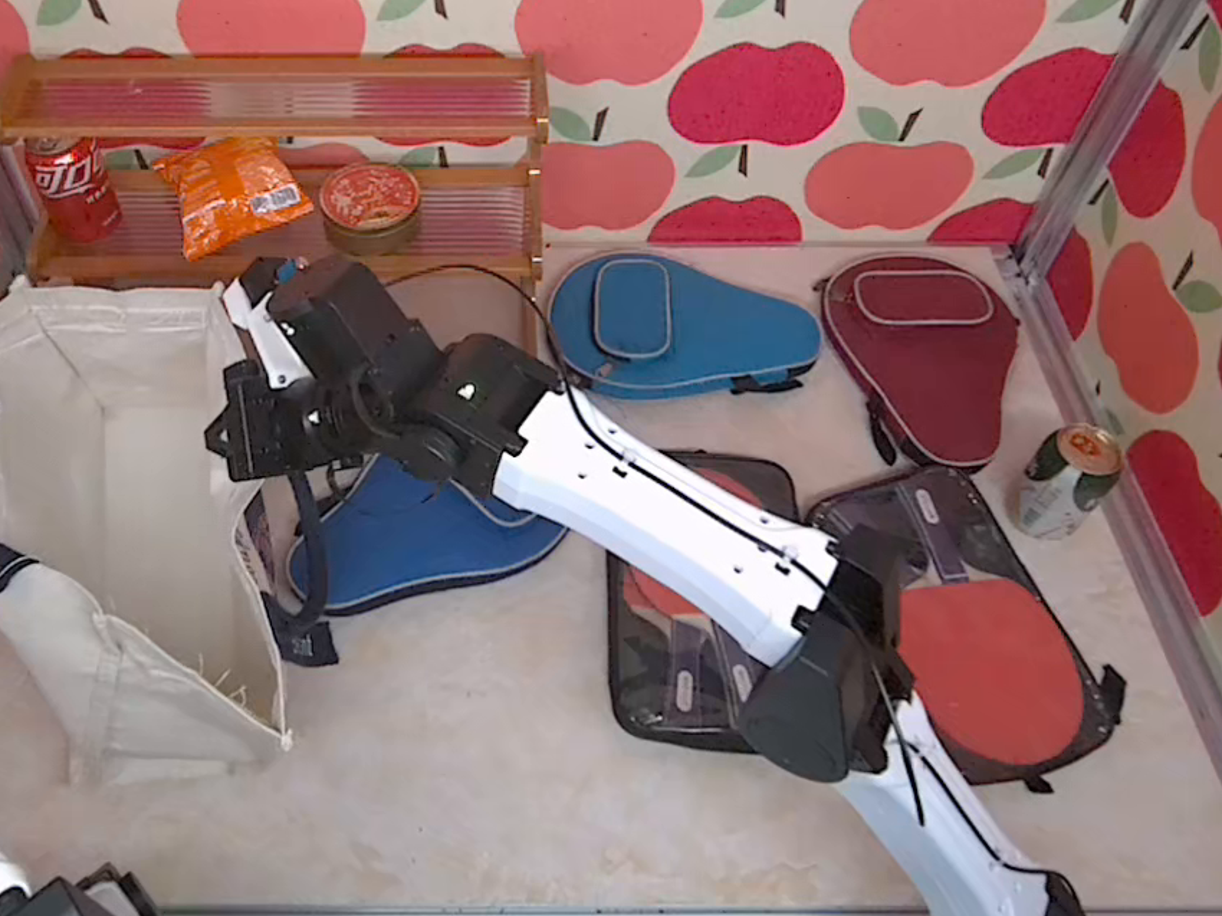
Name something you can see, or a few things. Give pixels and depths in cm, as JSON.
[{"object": "round gold red tin", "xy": [367, 210], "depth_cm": 100.3}, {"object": "orange snack bag", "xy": [230, 190], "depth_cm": 100.6}, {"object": "red soda can", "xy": [71, 179], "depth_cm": 95.7}]
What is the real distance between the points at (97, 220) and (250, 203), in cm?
14.9
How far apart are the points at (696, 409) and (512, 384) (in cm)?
54.4
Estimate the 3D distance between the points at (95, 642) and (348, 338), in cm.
26.3
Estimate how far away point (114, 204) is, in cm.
102.3
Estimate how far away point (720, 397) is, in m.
1.10
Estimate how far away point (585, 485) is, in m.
0.56
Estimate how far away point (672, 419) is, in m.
1.08
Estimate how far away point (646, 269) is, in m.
1.16
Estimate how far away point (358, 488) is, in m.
1.00
